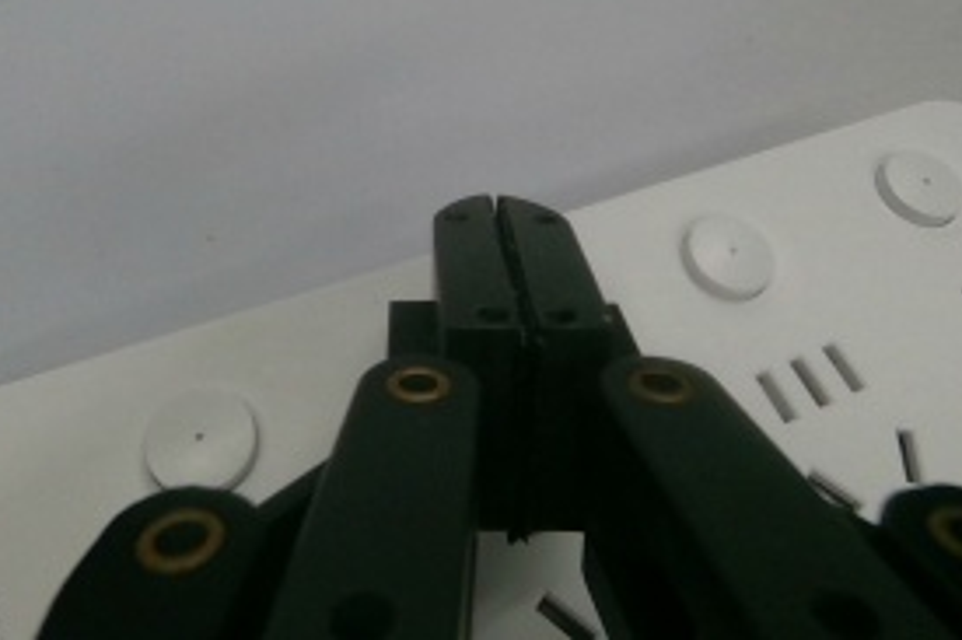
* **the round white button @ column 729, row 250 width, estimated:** 0.6 inches
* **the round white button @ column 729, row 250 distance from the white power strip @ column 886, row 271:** 1.1 inches
